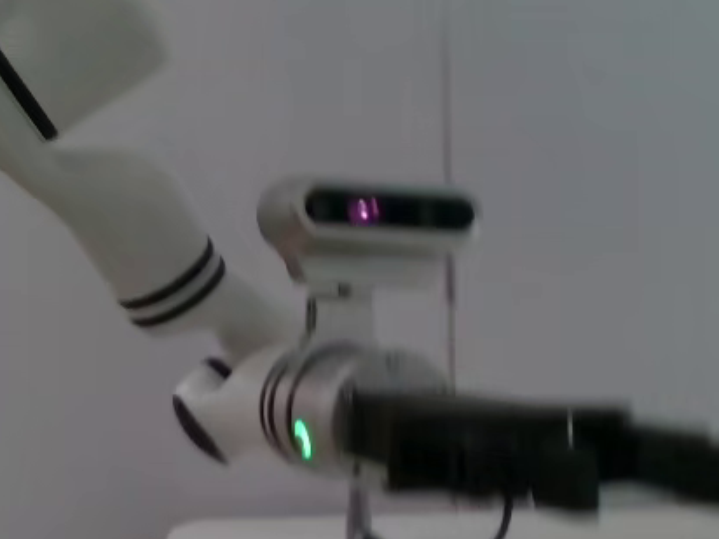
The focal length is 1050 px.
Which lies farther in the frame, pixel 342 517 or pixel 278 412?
pixel 342 517

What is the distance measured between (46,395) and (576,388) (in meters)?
0.386

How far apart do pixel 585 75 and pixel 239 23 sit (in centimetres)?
24.7

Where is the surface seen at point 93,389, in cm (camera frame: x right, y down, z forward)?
(-19.1, 8.7, 75.1)

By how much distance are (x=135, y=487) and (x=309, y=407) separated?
34.4cm

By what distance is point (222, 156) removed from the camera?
0.738 m

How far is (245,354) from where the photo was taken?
20.52 inches

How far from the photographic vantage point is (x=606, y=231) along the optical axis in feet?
2.552

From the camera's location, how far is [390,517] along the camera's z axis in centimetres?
76.7

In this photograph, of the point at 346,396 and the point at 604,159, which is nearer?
the point at 346,396

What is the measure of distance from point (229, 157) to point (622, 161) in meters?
0.281

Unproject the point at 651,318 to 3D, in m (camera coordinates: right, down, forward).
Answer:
(0.214, 0.036, 0.792)

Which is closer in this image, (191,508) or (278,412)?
(278,412)

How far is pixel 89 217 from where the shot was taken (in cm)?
46.1

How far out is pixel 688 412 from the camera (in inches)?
31.80

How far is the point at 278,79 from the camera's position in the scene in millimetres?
735

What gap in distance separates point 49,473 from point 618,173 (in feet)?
1.519

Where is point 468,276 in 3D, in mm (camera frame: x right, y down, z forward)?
(79, 5, 770)

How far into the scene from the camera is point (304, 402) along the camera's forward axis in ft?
1.540

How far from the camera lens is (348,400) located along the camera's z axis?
45.7 centimetres

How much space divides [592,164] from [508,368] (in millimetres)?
159
